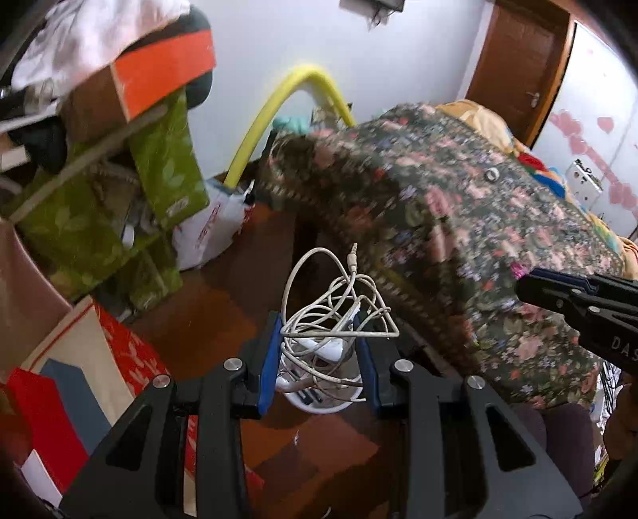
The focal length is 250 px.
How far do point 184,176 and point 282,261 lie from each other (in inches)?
18.87

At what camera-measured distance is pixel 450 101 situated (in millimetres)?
2085

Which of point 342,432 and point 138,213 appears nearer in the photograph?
point 138,213

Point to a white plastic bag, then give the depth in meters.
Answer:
(207, 231), 0.729 meters

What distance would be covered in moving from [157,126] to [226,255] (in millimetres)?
564

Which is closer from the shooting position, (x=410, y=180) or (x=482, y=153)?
(x=410, y=180)

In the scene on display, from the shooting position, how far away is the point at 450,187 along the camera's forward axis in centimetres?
40.0

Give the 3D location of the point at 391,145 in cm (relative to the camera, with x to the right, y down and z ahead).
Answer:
(15.0, -23.4, 45.8)

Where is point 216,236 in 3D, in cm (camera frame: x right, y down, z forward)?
(-34.4, -7.0, 76.5)

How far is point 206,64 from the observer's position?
0.307 m

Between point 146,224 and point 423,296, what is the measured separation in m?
0.563

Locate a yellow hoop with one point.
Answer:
(278, 104)

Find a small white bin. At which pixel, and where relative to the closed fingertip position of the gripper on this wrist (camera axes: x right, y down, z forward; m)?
[323,401], offset (0.009, 0.335, 0.419)

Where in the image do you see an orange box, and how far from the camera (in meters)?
[159,76], 0.209 meters

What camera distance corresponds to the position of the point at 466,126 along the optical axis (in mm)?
631

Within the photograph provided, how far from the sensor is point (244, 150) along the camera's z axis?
0.937 m

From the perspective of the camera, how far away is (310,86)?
37.11 inches

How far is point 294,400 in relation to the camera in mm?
415

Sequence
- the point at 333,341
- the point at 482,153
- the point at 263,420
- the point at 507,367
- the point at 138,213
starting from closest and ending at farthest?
the point at 333,341 < the point at 507,367 < the point at 138,213 < the point at 263,420 < the point at 482,153

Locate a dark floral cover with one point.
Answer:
(498, 239)

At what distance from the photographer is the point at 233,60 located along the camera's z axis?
0.632 metres

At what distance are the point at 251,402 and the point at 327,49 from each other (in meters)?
1.272
